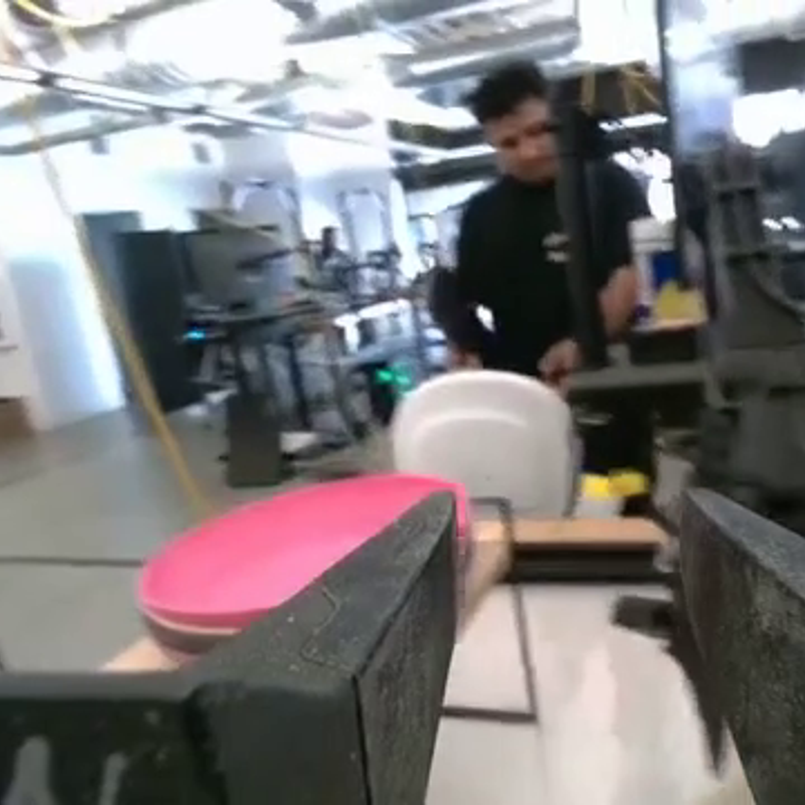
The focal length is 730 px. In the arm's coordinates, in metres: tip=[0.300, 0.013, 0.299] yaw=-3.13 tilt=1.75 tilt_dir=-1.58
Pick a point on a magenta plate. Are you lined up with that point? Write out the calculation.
Magenta plate: at (305, 557)
Going straight down, the gripper lands: below the picture
Error right in the picture ≈ -0.159 m
Error up in the picture ≈ 0.339 m
Picture right, in the arm's axes = (cos(yaw), sin(yaw)) = (cos(-3.13), sin(-3.13)) = (-1.000, -0.012)
Picture up, in the arm's axes = (-sin(yaw), cos(yaw)) = (0.012, -1.000)
Move = error right · picture right + error up · picture up = -0.159 · (-1.000, -0.012) + 0.339 · (0.012, -1.000) = (0.163, -0.337) m
New position = tip + move = (0.300, 0.013) + (0.163, -0.337) = (0.463, -0.324) m
Distance to move = √(0.163² + (-0.337)²) = 0.374 m
Lined up (within 0.02 m)? 0.374 ≥ 0.02, so no
